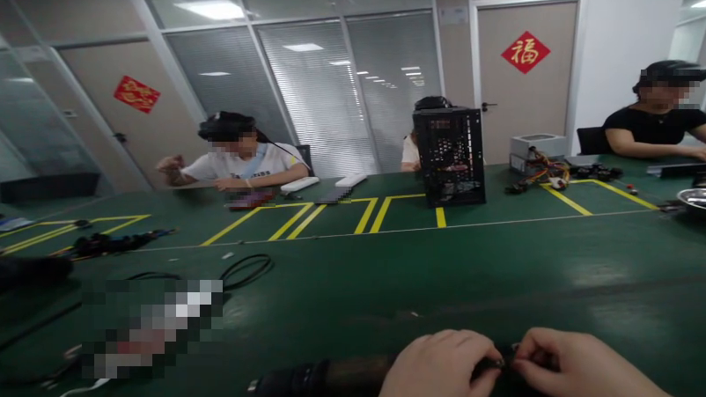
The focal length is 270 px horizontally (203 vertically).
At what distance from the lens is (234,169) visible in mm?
1579

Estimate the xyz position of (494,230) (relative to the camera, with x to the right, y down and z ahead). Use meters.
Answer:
(0.327, 0.103, 0.589)

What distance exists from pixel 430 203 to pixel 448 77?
2.281m

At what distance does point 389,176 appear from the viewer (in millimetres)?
1246

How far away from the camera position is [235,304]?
585mm

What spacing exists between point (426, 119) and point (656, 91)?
1208 millimetres

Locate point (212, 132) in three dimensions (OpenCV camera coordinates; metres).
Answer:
(-0.598, -0.398, 1.410)

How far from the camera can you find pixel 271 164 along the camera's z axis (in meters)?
1.562

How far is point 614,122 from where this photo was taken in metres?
0.964

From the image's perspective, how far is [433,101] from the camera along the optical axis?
1.189 metres

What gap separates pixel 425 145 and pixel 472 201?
257mm

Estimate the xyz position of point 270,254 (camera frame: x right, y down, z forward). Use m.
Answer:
(-0.170, 0.163, 0.701)

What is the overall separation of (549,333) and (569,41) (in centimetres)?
316.0

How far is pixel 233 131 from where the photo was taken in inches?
56.17

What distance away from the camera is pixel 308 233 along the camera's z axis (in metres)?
0.790

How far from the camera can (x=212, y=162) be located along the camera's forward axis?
158.0cm

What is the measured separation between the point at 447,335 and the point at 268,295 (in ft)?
1.201
